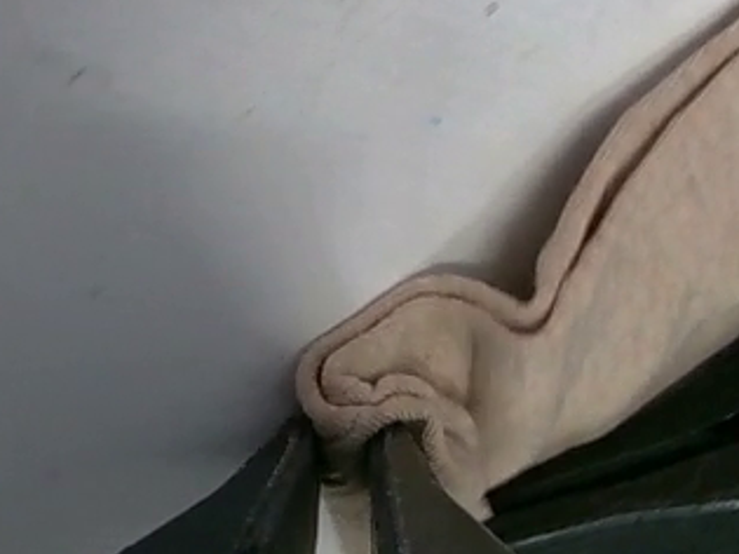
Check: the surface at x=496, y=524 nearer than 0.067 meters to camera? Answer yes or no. No.
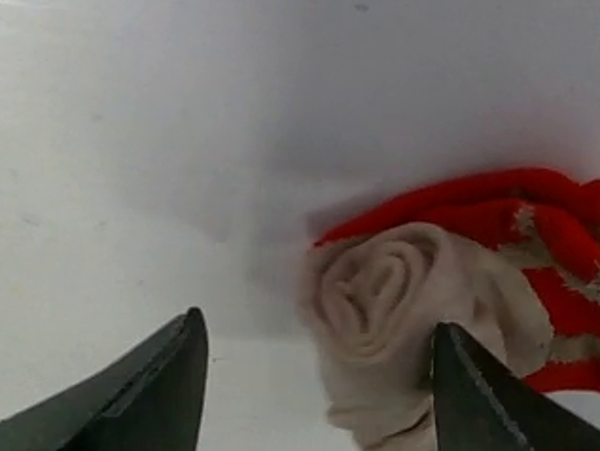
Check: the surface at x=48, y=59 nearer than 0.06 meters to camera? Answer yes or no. No.
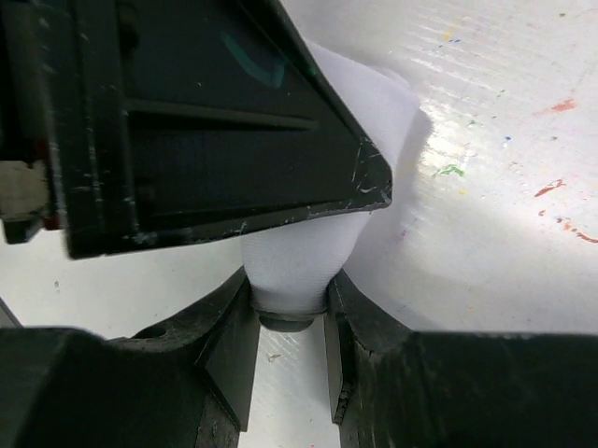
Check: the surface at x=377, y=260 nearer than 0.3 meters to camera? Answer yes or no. Yes.
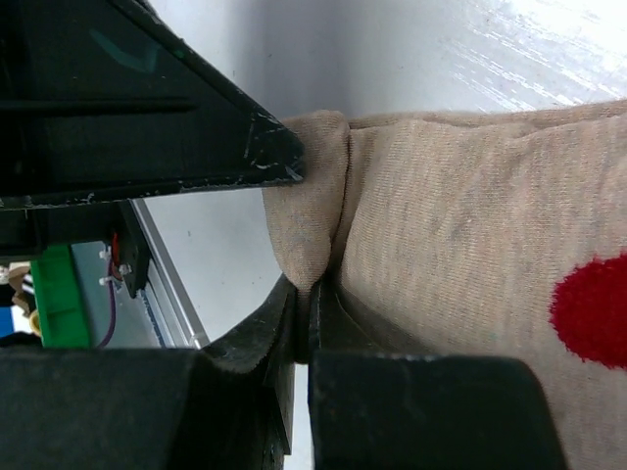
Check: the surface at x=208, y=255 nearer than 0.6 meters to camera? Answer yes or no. Yes.
